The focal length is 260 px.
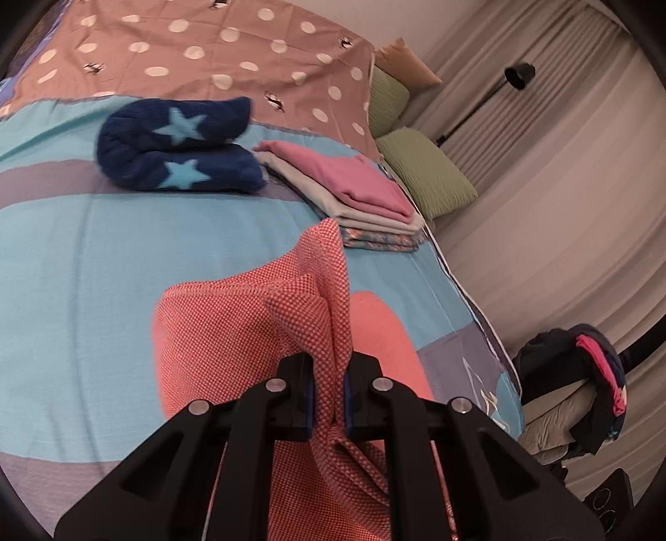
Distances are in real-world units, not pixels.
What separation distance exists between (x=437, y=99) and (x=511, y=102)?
45.7 cm

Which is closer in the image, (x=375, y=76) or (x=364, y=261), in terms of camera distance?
(x=364, y=261)

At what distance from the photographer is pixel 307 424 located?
67mm

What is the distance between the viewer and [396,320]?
296 mm

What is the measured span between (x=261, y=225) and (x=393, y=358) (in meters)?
0.202

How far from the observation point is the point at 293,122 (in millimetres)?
704

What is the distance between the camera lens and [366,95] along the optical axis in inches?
39.23

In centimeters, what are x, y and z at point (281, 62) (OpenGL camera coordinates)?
(-18.4, 77.4, -70.6)

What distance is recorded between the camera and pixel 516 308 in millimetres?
996

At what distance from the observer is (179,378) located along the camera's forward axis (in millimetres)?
106

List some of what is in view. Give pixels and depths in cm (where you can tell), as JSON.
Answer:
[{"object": "navy star blanket", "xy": [175, 153], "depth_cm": 23.3}, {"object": "polka-dot cover", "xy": [187, 54]}, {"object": "turquoise bedspread", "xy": [83, 258]}]

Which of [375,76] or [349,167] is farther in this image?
[375,76]

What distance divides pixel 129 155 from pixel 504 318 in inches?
56.06

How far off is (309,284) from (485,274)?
126.4cm

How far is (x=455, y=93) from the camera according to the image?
1069 millimetres

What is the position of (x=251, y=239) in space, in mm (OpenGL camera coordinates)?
(-84, 33, -260)

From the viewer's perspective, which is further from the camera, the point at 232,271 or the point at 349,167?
the point at 349,167

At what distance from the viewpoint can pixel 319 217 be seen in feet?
1.164
